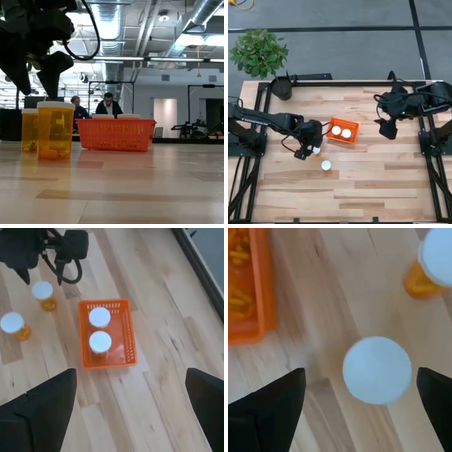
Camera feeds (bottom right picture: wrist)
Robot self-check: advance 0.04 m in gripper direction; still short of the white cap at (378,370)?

no

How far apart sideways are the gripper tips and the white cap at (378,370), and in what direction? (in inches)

right: 0.4

